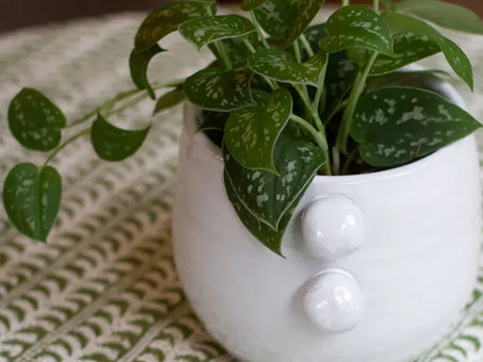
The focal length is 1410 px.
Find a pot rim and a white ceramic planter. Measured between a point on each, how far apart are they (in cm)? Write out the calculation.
Pot rim: pixel (354, 178), depth ~ 67.0 cm
White ceramic planter: pixel (332, 264), depth ~ 68.9 cm
Offset in the image plane ~ 4.2 cm
Depth offset = 68.9 - 67.0 = 1.9 cm
Total distance = sqrt(offset in the image plane**2 + depth offset**2) = sqrt(4.2**2 + 1.9**2) = 4.6 cm
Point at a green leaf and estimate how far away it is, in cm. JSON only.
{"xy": [406, 125], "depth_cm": 69.6}
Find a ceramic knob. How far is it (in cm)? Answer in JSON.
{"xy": [333, 227], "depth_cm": 66.0}
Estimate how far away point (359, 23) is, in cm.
64.1
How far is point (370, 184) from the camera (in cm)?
67.0
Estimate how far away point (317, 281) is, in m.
0.686
